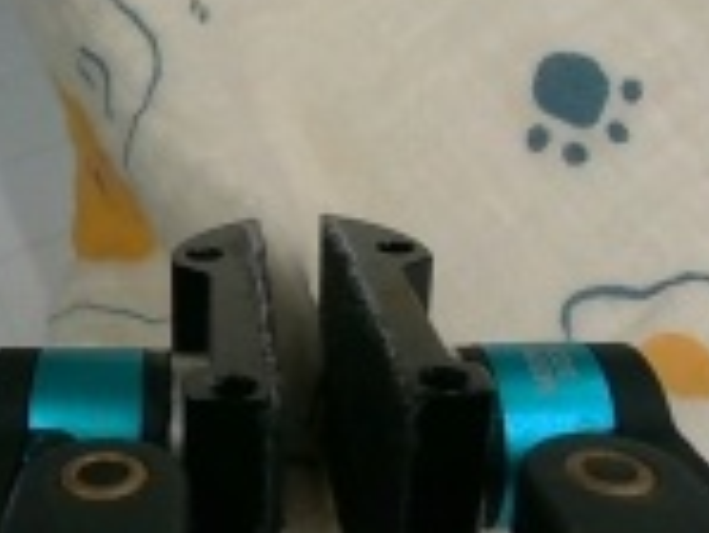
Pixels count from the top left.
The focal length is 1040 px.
<question>Which is the more faraway one, the surface at (644, 159) or the surface at (397, 463)?</question>
<answer>surface at (644, 159)</answer>
<question>Which sits closer to the camera, the surface at (16, 221) or the surface at (468, 478), in this frame?</question>
<answer>surface at (468, 478)</answer>
<question>The surface at (616, 73) vs the surface at (297, 278), which is nearer the lens?</question>
<answer>surface at (297, 278)</answer>
<question>How far is the surface at (640, 49) from where the picture was taken, in m?</question>
<answer>0.186</answer>
